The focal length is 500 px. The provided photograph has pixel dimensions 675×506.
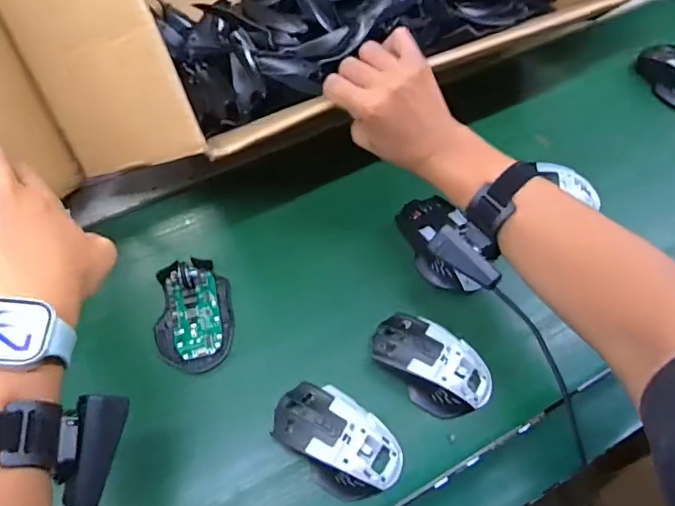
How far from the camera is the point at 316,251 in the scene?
618 mm

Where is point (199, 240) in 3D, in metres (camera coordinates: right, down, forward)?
(-0.160, -0.015, 0.582)

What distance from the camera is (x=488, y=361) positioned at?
1.880ft

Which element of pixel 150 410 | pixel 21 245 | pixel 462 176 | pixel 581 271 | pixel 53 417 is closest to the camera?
pixel 53 417

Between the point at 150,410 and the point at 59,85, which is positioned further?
the point at 150,410

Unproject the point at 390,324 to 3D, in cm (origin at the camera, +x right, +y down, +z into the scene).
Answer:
(5.2, 7.0, 49.3)

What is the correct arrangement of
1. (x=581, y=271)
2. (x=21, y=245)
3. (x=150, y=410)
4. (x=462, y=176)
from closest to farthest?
(x=21, y=245) → (x=581, y=271) → (x=462, y=176) → (x=150, y=410)

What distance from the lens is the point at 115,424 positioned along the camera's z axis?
32.9cm

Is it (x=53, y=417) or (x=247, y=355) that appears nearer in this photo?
(x=53, y=417)

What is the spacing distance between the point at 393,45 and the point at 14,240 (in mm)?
356

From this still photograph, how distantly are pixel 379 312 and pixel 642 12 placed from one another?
64.4 centimetres

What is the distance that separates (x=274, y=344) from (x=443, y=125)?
316mm

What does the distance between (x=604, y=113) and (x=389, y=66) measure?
46.2 cm

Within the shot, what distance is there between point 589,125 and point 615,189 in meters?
0.108

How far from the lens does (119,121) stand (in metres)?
0.459

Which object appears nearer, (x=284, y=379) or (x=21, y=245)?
(x=21, y=245)

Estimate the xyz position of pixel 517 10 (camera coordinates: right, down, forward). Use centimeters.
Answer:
(22.3, -30.0, 63.6)

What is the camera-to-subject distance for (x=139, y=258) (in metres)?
0.550

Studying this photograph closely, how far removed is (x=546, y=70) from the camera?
2.557ft

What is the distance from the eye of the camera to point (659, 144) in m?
0.729

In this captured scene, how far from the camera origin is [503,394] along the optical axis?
0.568m

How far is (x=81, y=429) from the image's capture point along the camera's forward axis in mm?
312

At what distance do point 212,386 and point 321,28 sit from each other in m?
0.421
